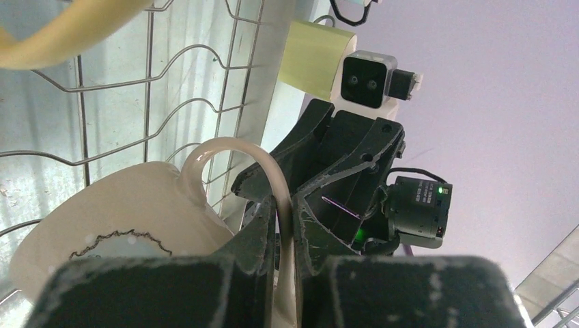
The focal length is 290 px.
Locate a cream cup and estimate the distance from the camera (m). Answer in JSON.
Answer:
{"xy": [130, 212], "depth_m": 0.136}

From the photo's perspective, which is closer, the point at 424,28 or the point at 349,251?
the point at 349,251

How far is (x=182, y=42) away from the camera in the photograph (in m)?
0.248

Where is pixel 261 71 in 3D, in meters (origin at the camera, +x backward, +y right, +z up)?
(-0.271, -0.028, 0.086)

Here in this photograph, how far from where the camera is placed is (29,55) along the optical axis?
0.070 meters

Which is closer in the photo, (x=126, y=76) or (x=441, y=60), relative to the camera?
(x=126, y=76)

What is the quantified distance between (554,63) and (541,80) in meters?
0.033

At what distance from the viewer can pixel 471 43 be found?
1.835 feet

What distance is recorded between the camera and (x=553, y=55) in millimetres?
522

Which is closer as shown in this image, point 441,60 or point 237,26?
point 237,26

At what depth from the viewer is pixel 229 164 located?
403mm

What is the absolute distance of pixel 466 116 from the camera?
23.98 inches

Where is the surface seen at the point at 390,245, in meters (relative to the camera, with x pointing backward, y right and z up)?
(-0.321, 0.109, -0.088)

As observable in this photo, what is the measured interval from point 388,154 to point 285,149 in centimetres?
8.0

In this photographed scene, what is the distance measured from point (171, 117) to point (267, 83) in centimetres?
9.6

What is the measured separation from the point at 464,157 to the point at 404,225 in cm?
44.6

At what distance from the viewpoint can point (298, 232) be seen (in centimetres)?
9.7

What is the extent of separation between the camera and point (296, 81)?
0.347 metres
